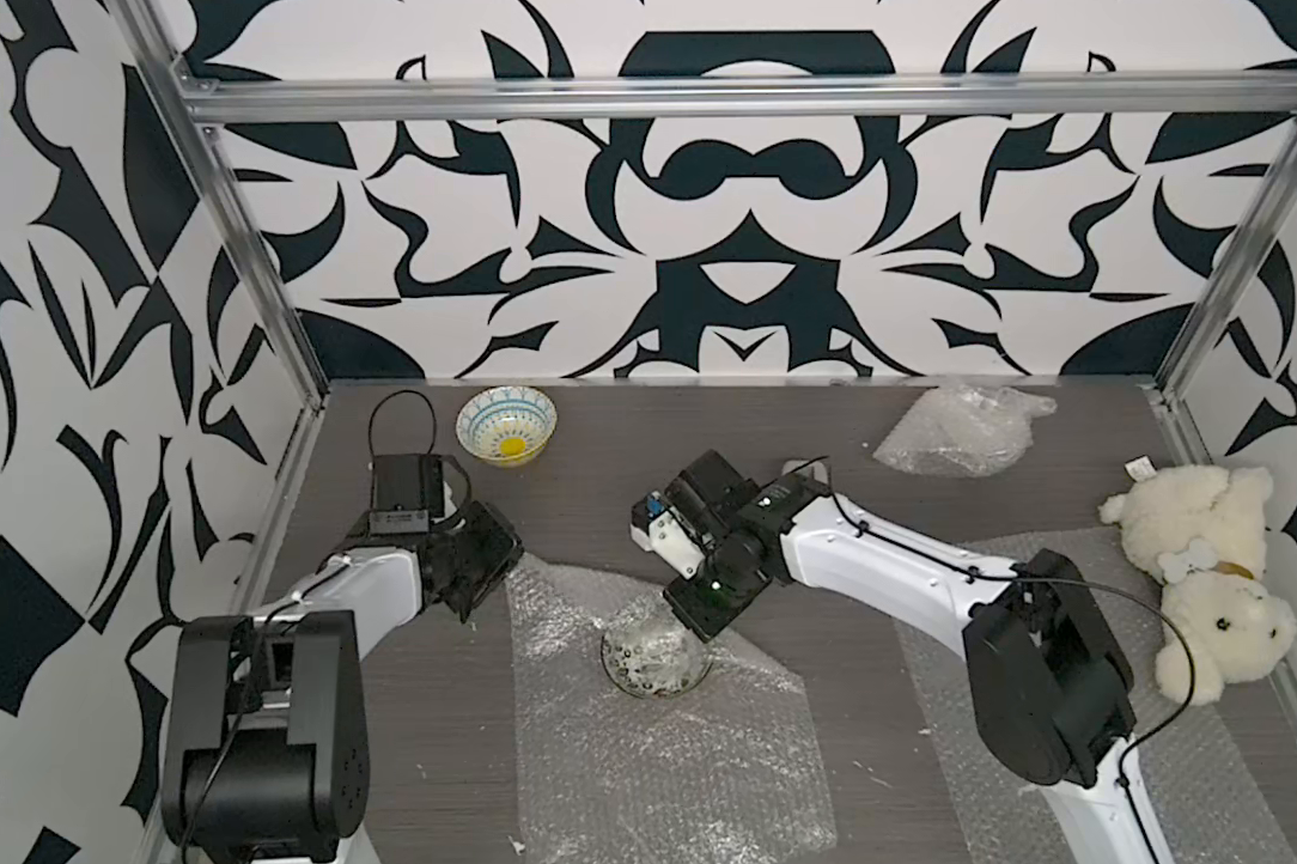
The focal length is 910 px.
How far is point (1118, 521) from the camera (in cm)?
105.1
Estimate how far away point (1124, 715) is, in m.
0.596
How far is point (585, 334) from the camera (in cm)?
121.5
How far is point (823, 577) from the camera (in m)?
0.674
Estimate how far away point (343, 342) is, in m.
1.215
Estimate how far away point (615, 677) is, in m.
0.901
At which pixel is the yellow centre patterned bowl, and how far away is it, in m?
(509, 425), 1.160 m
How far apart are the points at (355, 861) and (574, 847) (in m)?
0.283
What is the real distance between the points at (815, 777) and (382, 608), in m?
0.460
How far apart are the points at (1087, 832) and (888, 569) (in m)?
0.217
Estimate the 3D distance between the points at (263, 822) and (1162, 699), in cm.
83.6
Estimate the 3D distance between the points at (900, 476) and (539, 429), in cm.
45.6
